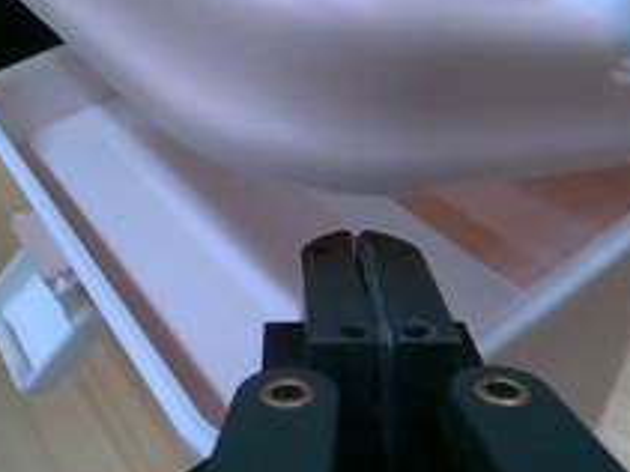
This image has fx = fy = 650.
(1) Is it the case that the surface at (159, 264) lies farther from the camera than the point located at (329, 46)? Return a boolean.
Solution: True
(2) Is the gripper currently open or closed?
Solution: The gripper is closed.
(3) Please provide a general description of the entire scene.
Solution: A dark gripper with two fingers extends over a pale, open plastic container that has a latch-like piece on its left side. A smooth, rounded, pale pinkish object occupies the upper part of the view. A light wood-patterned surface is visible beneath the container.
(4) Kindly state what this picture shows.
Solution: The picture shows a close view of a robotic gripper positioned over a pale plastic container on a wood-patterned surface.
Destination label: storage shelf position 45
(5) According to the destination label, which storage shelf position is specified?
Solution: Position 45
